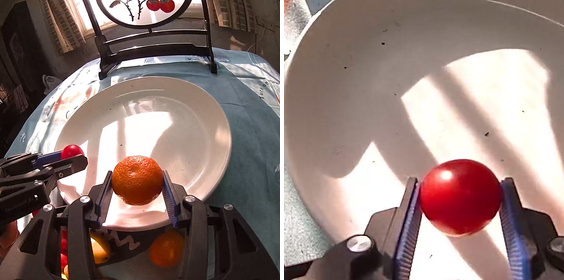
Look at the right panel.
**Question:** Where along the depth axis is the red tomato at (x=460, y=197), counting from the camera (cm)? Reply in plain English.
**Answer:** The red tomato at (x=460, y=197) lies at roughly 11 cm from the camera.

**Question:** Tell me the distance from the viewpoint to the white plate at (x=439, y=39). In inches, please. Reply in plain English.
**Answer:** From the lens, the white plate at (x=439, y=39) is about 9 in away.

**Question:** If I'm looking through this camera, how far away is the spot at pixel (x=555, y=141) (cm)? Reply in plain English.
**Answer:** The distance from the camera to the spot at pixel (x=555, y=141) is 19 cm.

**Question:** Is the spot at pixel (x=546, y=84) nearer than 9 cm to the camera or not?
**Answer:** No

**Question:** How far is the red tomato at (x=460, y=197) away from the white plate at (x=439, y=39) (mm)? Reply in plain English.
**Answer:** The real-world distance between the red tomato at (x=460, y=197) and the white plate at (x=439, y=39) is approximately 147 mm.

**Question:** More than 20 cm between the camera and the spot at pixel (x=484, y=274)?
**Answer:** No

